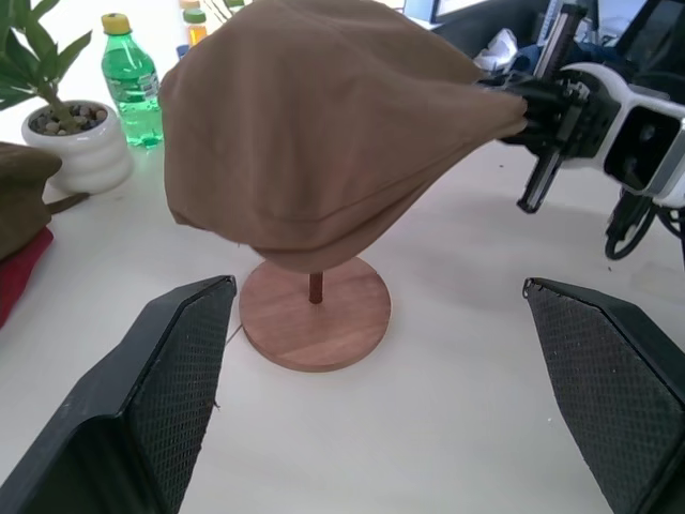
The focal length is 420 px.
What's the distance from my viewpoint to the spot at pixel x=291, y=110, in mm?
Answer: ~204 millimeters
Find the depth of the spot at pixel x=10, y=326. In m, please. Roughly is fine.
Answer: ~0.37 meters
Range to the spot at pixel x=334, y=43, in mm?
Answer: ~202 millimeters
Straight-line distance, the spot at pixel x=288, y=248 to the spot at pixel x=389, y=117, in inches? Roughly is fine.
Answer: ~3 inches
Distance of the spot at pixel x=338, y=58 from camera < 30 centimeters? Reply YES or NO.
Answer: YES
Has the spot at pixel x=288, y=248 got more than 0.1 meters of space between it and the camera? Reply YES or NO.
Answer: YES
